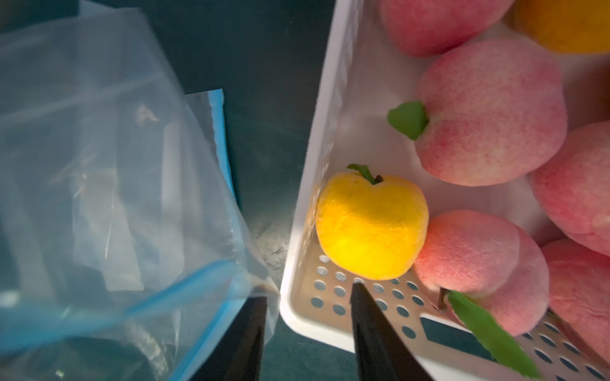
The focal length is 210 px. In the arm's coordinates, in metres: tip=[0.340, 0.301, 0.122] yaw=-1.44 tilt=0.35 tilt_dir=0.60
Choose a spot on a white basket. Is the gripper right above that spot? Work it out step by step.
White basket: pixel (352, 134)
Spot straight below the gripper: (318, 248)
Offset right in the picture ≈ 0.022 m
Offset up in the picture ≈ 0.073 m
Picture right, in the arm's axes = (cos(yaw), sin(yaw)) = (cos(-1.44), sin(-1.44)) = (0.130, -0.991)
Picture up, in the arm's axes = (-sin(yaw), cos(yaw)) = (0.991, 0.130)
Move = offset right × picture right + offset up × picture up = 0.022 × (0.130, -0.991) + 0.073 × (0.991, 0.130) = (0.075, -0.012) m
Target = tip + move = (0.340, 0.301) + (0.075, -0.012) = (0.415, 0.289) m
Length of the move = √(0.075² + (-0.012)²) = 0.076 m
Lined up (within 0.02 m)? 0.076 ≥ 0.02, so no
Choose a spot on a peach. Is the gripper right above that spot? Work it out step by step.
Peach: pixel (429, 27)
Spot straight below the gripper: (318, 248)
Offset right in the picture ≈ 0.059 m
Offset up in the picture ≈ 0.126 m
Picture right, in the arm's axes = (cos(yaw), sin(yaw)) = (cos(-1.44), sin(-1.44)) = (0.130, -0.991)
Picture up, in the arm's axes = (-sin(yaw), cos(yaw)) = (0.991, 0.130)
Move = offset right × picture right + offset up × picture up = 0.059 × (0.130, -0.991) + 0.126 × (0.991, 0.130) = (0.133, -0.042) m
Target = tip + move = (0.340, 0.301) + (0.133, -0.042) = (0.473, 0.259) m
Length of the move = √(0.133² + (-0.042)²) = 0.139 m
Lined up (within 0.02 m)? 0.139 ≥ 0.02, so no
